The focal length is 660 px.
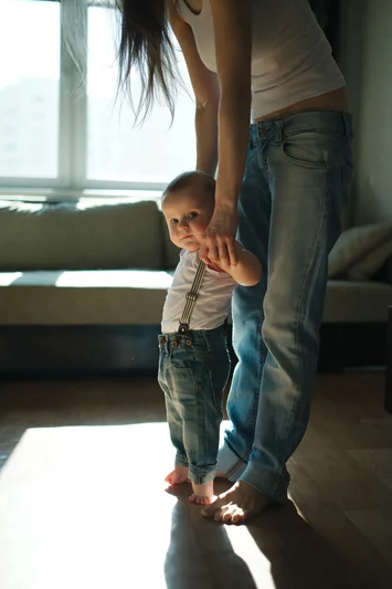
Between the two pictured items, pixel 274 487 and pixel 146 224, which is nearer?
pixel 274 487

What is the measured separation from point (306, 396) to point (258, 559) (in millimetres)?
343

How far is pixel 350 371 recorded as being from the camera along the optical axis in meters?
2.94

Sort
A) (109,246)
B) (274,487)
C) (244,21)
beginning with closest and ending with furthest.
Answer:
(244,21)
(274,487)
(109,246)

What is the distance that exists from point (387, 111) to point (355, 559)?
283 centimetres

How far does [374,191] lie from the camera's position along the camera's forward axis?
12.1 feet

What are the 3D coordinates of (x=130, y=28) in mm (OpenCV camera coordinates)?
(-143, -584, 1440)

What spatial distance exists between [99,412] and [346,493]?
3.10ft

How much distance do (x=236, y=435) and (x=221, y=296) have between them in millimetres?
390

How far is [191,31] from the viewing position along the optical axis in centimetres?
146

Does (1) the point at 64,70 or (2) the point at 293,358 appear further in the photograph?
(1) the point at 64,70

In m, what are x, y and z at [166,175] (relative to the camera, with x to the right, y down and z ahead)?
(-0.18, -0.71, 3.91)

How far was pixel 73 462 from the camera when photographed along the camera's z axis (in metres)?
1.75

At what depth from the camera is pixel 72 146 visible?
12.4ft

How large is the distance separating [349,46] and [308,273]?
2.97 metres

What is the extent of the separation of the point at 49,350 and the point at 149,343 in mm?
394

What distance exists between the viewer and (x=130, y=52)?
1.46 meters

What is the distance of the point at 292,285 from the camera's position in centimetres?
134

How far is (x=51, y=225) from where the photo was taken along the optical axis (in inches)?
126

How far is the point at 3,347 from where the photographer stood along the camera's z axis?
2.57m

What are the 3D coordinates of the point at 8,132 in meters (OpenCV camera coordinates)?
(-1.06, -0.92, 3.73)

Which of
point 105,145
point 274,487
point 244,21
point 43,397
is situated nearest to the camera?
point 244,21

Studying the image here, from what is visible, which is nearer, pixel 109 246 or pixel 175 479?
pixel 175 479
